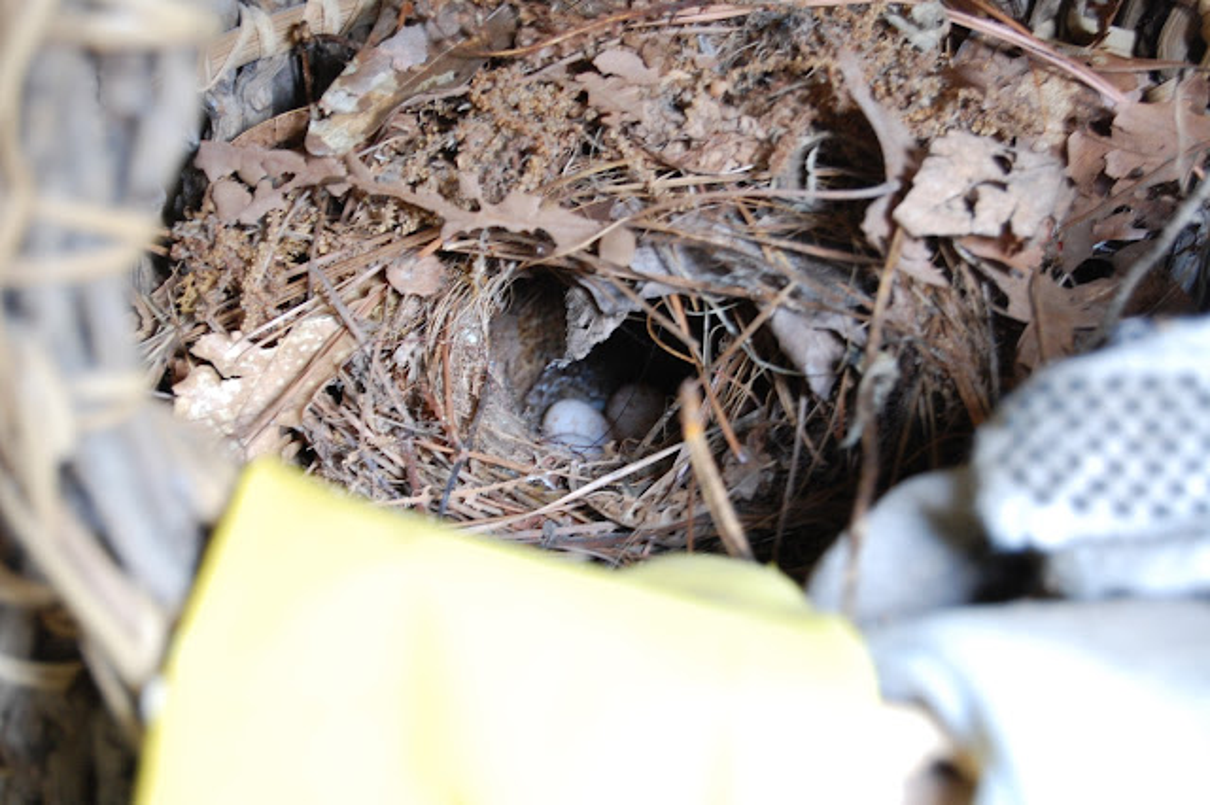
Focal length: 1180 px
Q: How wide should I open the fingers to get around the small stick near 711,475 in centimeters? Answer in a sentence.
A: Width-wise, the small stick near 711,475 comes in at 0.6 centimetres.
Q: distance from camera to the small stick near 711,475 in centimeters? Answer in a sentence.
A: The scene depth at the small stick near 711,475 is 27.5 centimetres.
